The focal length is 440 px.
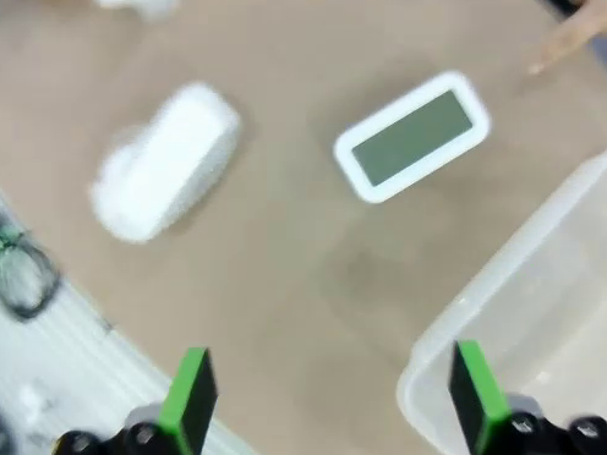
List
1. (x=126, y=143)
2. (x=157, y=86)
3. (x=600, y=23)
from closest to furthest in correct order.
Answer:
(x=600, y=23)
(x=126, y=143)
(x=157, y=86)

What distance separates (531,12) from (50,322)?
0.819m

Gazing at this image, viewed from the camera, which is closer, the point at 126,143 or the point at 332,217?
the point at 126,143

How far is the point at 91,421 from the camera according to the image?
0.679 m

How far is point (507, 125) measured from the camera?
41.1 centimetres

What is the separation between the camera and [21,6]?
1.539 ft

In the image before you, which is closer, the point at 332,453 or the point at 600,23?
the point at 600,23

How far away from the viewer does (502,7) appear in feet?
1.299

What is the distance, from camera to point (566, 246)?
41.5cm

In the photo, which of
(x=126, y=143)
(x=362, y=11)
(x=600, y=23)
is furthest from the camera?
(x=362, y=11)

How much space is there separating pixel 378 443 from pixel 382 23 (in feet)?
1.503

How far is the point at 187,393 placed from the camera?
11.6 cm

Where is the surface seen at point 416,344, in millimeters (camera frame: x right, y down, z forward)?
(117, 122, 445)

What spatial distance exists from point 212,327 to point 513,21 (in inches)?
18.22

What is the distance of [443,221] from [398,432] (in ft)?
0.796

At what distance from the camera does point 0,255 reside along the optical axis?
638 millimetres

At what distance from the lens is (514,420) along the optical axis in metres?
0.095

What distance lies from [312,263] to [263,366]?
0.424 ft

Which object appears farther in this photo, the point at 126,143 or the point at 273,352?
the point at 273,352

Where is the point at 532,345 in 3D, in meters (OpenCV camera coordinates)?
(0.249, 0.129, 0.430)

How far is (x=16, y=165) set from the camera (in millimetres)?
492

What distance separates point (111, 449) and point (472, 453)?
94mm

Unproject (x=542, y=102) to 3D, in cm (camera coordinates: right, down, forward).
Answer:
(24.5, -13.0, 40.2)
